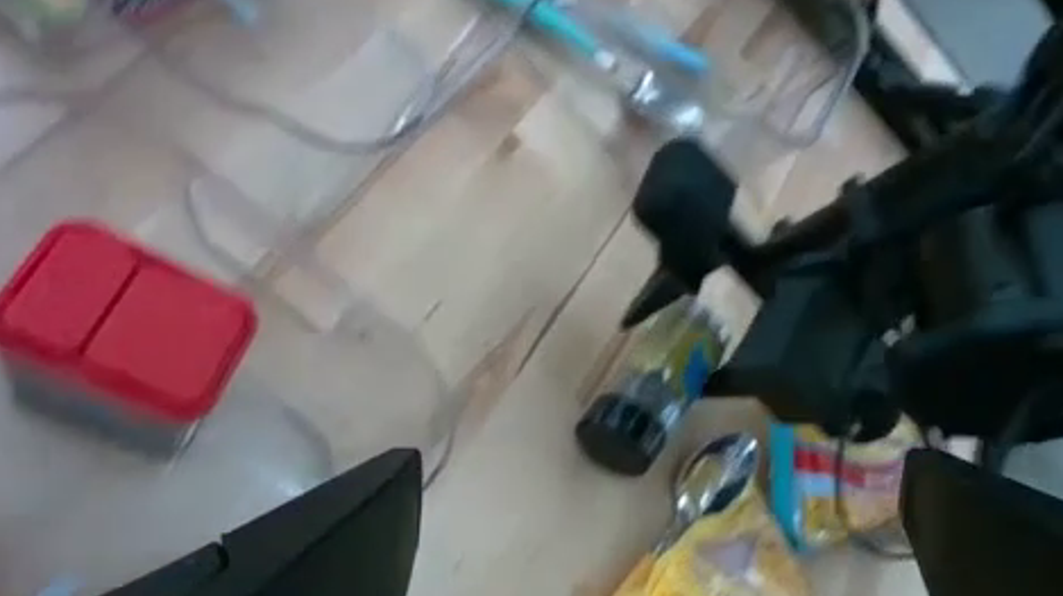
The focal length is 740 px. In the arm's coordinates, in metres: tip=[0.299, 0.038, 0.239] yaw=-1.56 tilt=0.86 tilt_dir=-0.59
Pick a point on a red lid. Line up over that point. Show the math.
Red lid: pixel (132, 329)
Spot straight below the gripper: (304, 556)
Gap right in the image ≈ -0.075 m
Gap up in the image ≈ 0.062 m
Image right, in the arm's axes = (cos(yaw), sin(yaw)) = (cos(-1.56), sin(-1.56)) = (0.011, -1.000)
Image up, in the arm's axes = (-sin(yaw), cos(yaw)) = (1.000, 0.011)
Move = gap right × image right + gap up × image up = -0.075 × (0.011, -1.000) + 0.062 × (1.000, 0.011) = (0.061, 0.076) m
New position = tip + move = (0.299, 0.038) + (0.061, 0.076) = (0.360, 0.114) m
Length of the move = √(0.061² + 0.076²) = 0.097 m
Lined up already (within 0.02 m)? 0.097 ≥ 0.02, so no
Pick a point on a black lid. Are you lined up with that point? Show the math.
Black lid: pixel (622, 431)
Spot straight below the gripper: (304, 556)
Gap right in the image ≈ 0.138 m
Gap up in the image ≈ 0.063 m
Image right, in the arm's axes = (cos(yaw), sin(yaw)) = (cos(-1.56), sin(-1.56)) = (0.011, -1.000)
Image up, in the arm's axes = (-sin(yaw), cos(yaw)) = (1.000, 0.011)
Move = gap right × image right + gap up × image up = 0.138 × (0.011, -1.000) + 0.063 × (1.000, 0.011) = (0.065, -0.137) m
New position = tip + move = (0.299, 0.038) + (0.065, -0.137) = (0.364, -0.099) m
Length of the move = √(0.065² + (-0.137)²) = 0.152 m
Lined up (within 0.02 m)? 0.152 ≥ 0.02, so no
